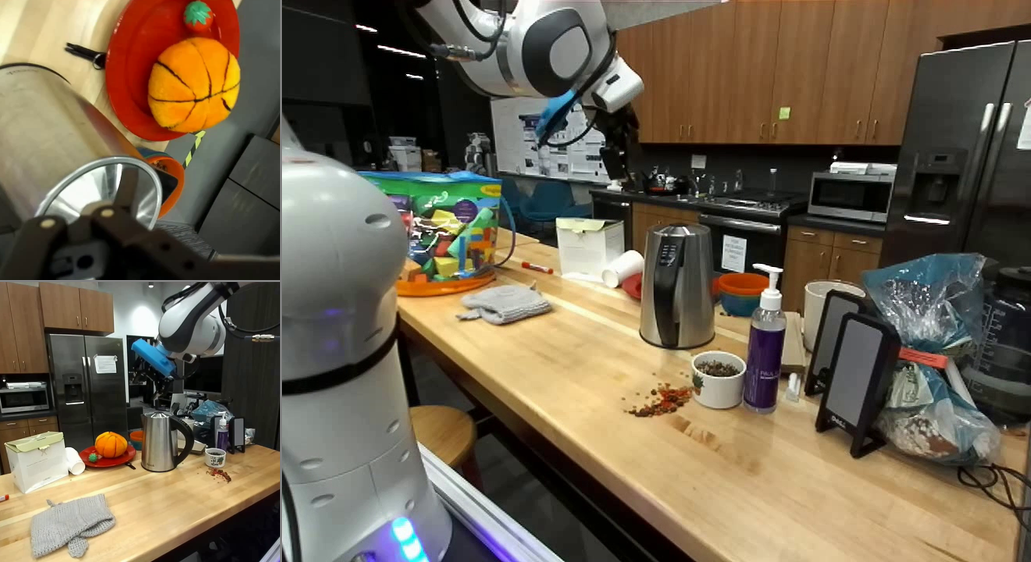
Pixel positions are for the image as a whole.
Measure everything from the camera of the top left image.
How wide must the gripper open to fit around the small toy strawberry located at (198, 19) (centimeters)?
4.5 cm.
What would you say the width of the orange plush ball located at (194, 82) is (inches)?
5.3 in.
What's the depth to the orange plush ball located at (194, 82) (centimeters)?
43.5 cm.
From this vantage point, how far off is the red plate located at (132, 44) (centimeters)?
45.3 cm.
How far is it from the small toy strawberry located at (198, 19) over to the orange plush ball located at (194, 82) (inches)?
4.1 in.
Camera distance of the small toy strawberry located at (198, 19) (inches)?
18.4 in.
